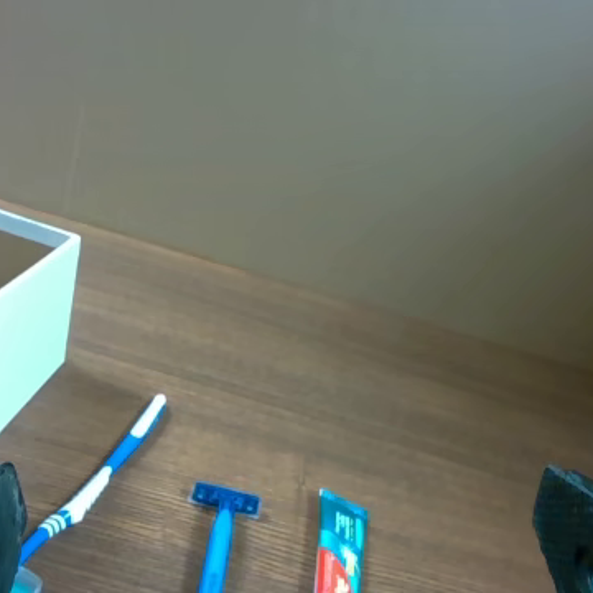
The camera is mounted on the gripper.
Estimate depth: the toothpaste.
Approx. 326 mm

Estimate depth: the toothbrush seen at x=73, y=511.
Approx. 275 mm

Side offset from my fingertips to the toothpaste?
30 mm to the right

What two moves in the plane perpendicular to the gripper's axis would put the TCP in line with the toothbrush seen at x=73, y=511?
114 mm to the left, 145 mm down

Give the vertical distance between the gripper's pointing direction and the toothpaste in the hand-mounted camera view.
188 mm down

